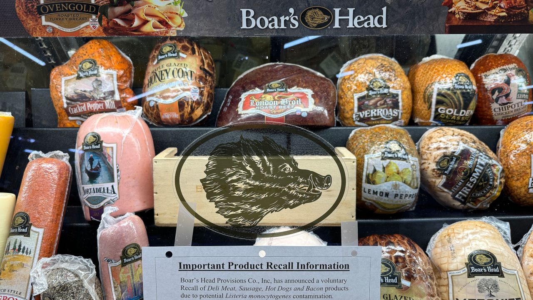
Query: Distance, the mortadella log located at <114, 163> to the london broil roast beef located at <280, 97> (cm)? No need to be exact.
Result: About 31cm.
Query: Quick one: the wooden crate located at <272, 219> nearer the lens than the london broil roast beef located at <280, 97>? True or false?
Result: True.
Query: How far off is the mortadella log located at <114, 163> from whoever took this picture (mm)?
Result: About 881mm.
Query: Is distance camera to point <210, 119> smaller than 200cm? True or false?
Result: True.
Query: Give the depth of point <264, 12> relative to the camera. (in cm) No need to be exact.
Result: About 82cm.
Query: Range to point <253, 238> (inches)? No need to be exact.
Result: About 30in.
